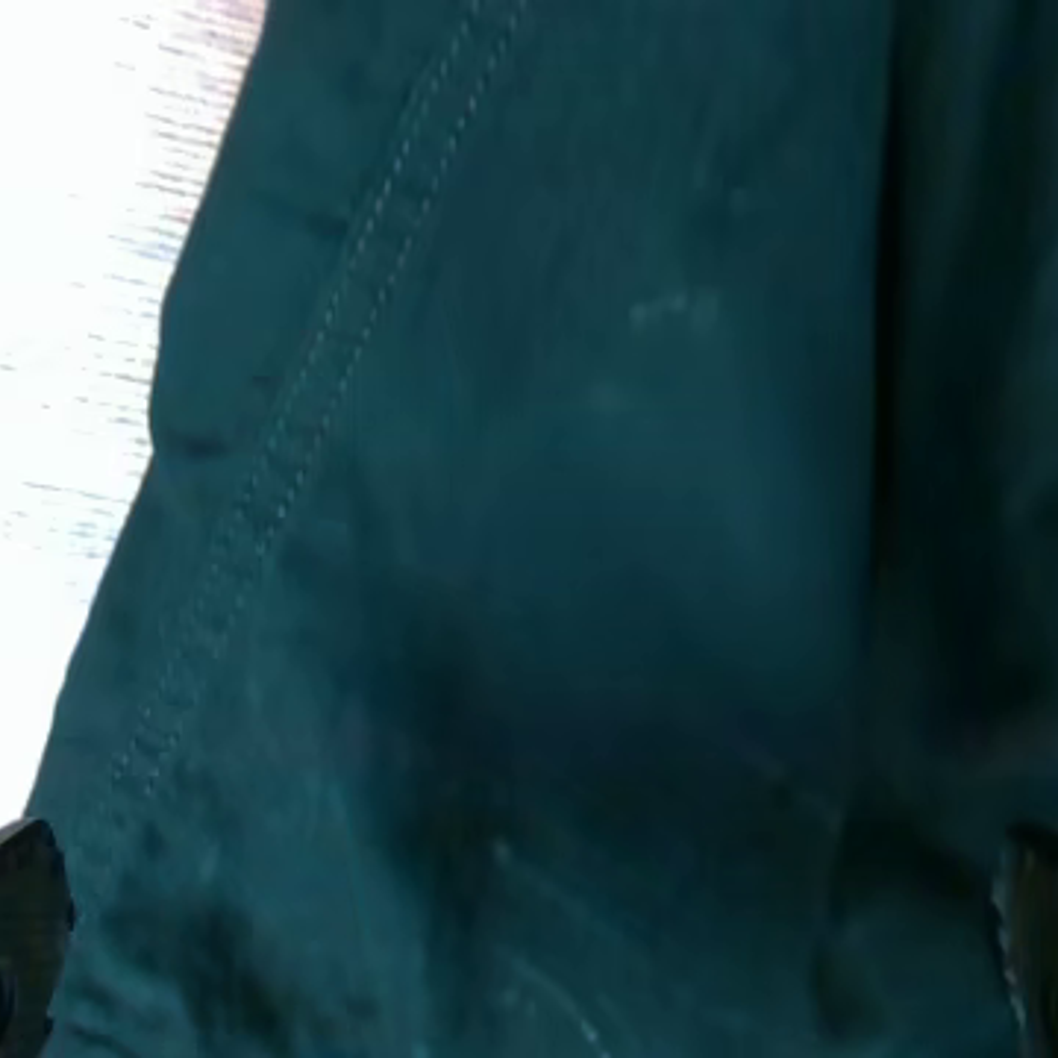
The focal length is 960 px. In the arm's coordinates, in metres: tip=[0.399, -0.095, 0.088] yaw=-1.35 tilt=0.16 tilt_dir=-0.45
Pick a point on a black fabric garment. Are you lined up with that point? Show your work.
Black fabric garment: pixel (806, 495)
Where the gripper would land: (487, 551)
Error right in the picture ≈ 0.062 m
Error up in the picture ≈ 0.010 m
Picture right, in the arm's axes = (cos(yaw), sin(yaw)) = (cos(-1.35), sin(-1.35)) = (0.219, -0.976)
Picture up, in the arm's axes = (-sin(yaw), cos(yaw)) = (0.976, 0.219)
Move = error right × picture right + error up × picture up = 0.062 × (0.219, -0.976) + 0.010 × (0.976, 0.219) = (0.023, -0.058) m
New position = tip + move = (0.399, -0.095) + (0.023, -0.058) = (0.422, -0.153) m
Distance to move = √(0.023² + (-0.058)²) = 0.062 m
Lined up (within 0.02 m)? 0.062 ≥ 0.02, so no
